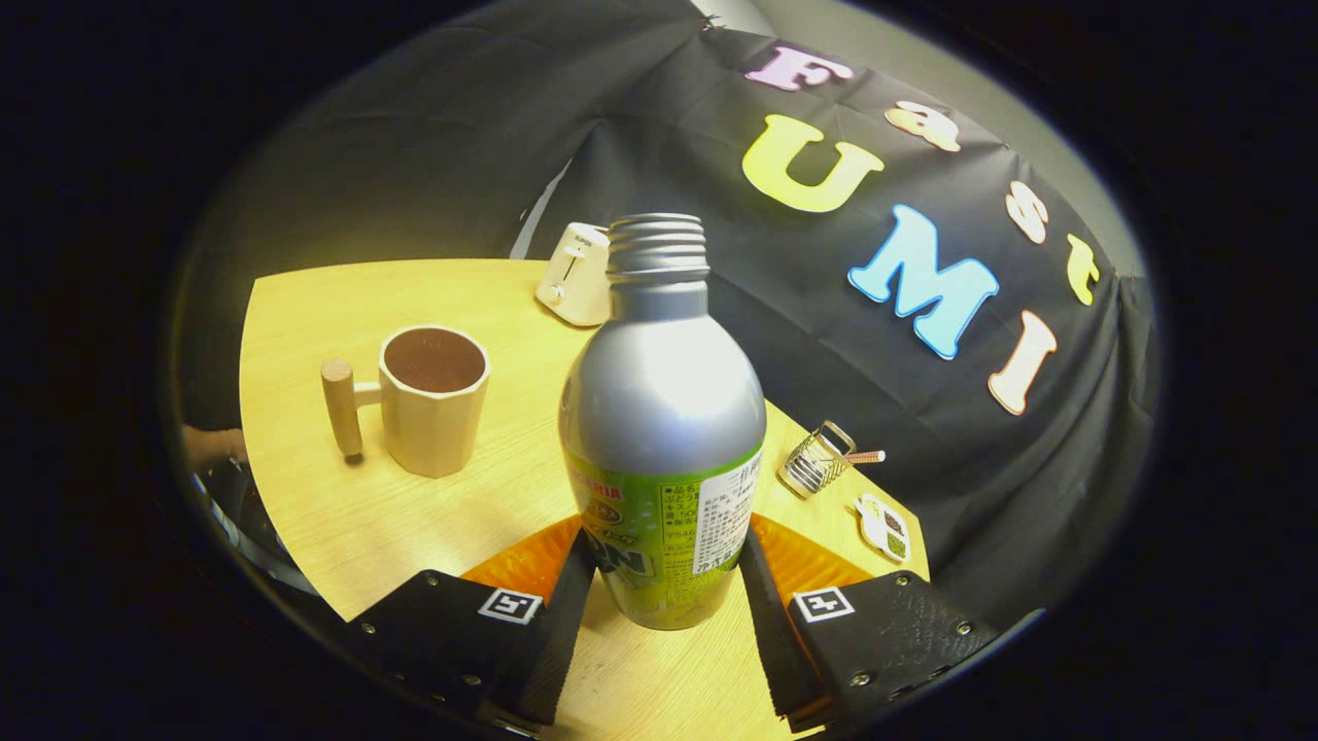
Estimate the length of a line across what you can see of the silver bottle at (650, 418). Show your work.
True size ~ 5.6 cm
Endpoints: (560, 403), (764, 438)
Size in the image = sqrt((764 - 560)**2 + (438 - 403)**2) = 207 px
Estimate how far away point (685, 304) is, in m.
0.083
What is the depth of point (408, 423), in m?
0.187
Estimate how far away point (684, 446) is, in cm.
7.7
